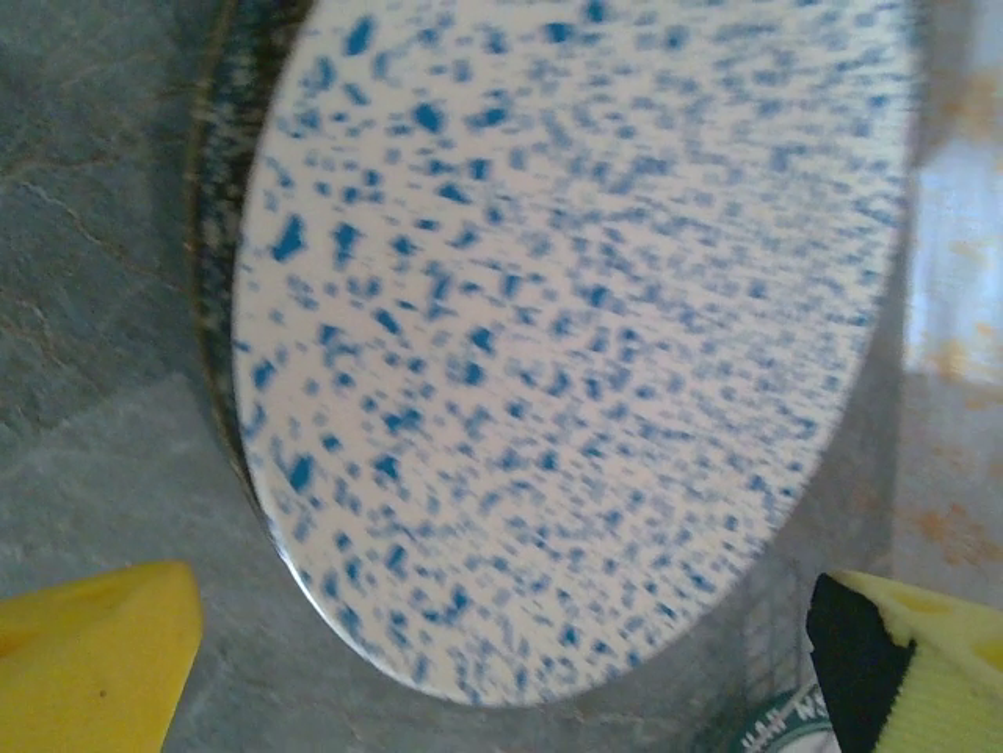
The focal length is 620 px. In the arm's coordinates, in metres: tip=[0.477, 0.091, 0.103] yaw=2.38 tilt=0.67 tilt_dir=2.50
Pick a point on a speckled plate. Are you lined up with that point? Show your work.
Speckled plate: at (569, 247)
Going straight down, the gripper lands at: (354, 471)
Offset right in the image: about 0.062 m
Offset up in the image: about 0.040 m
Image right, in the arm's axes = (cos(yaw), sin(yaw)) = (cos(2.38), sin(2.38)) = (-0.724, 0.690)
Image up, in the arm's axes = (-sin(yaw), cos(yaw)) = (-0.690, -0.724)
Move = offset right * image right + offset up * image up = 0.062 * (-0.724, 0.690) + 0.040 * (-0.690, -0.724) = (-0.072, 0.014) m
Goal = tip + move = (0.477, 0.091) + (-0.072, 0.014) = (0.405, 0.105) m
Distance to move = sqrt((-0.072)^2 + 0.014^2) = 0.073 m
Lined up (within 0.02 m)? 0.073 >= 0.02, so no
